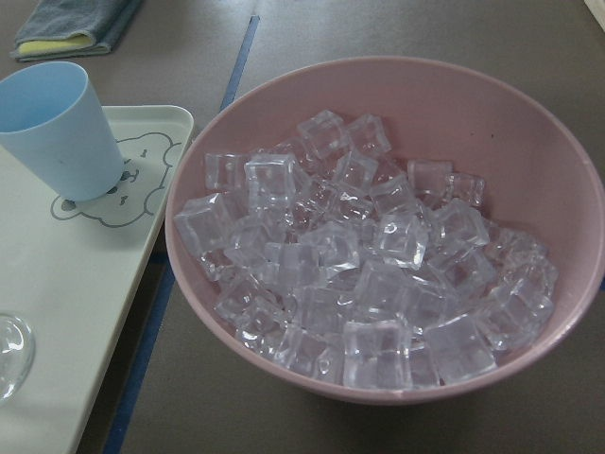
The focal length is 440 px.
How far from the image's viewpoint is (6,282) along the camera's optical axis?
0.32 m

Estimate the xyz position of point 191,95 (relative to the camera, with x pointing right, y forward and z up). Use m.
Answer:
(-0.108, 0.425, 0.130)

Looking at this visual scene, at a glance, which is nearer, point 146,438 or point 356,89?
point 146,438

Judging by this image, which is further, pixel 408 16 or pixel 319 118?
pixel 408 16

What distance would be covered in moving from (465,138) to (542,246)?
0.268 ft

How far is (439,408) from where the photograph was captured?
23.8 centimetres

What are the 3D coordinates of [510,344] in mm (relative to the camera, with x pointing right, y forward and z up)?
(87, 184, -48)

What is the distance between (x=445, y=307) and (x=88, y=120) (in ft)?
0.86

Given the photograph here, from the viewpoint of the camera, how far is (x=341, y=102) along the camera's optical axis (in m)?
0.28

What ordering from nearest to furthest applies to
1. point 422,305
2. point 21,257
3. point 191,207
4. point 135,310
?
1. point 422,305
2. point 191,207
3. point 135,310
4. point 21,257

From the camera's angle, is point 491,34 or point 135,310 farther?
point 491,34

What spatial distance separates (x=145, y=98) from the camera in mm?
429

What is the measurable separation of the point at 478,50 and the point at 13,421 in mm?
468

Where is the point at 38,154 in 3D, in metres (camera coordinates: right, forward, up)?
(-0.180, 0.298, 0.051)

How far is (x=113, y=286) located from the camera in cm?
30.5

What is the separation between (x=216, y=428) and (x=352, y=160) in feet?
0.58

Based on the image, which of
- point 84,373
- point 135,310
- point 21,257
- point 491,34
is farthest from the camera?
point 491,34

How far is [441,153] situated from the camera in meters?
0.28

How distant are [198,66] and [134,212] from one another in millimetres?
189

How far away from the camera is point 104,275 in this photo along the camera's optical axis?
0.31m

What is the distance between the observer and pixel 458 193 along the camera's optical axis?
10.56 inches

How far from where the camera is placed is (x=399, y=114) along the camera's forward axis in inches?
11.03

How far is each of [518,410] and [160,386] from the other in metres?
0.20
